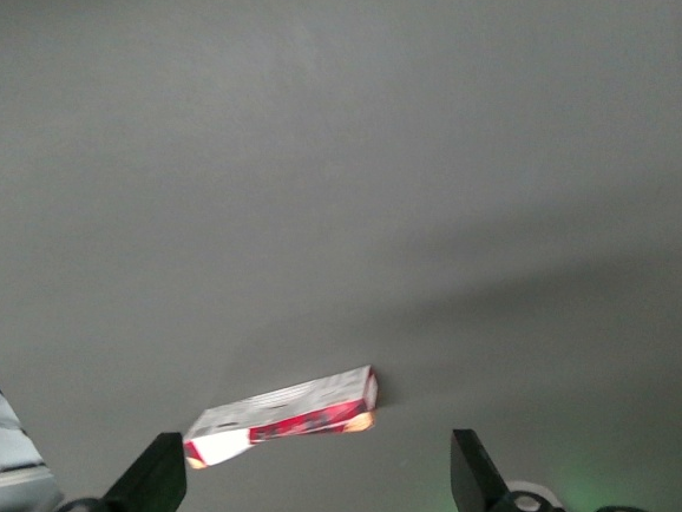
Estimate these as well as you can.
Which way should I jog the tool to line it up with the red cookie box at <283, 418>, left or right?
Left, as far as I can tell.

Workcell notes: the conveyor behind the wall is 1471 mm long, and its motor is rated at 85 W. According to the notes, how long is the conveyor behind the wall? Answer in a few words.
1471 mm

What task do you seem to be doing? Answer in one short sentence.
I seem to be reaching toward a small box on a grey surface, perhaps to pick it up.

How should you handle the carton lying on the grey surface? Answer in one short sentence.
Grip it gently across its narrow sides so the carton isn't crushed.

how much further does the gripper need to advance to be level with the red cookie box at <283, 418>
13.4 inches more.

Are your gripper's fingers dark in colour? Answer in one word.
Yes

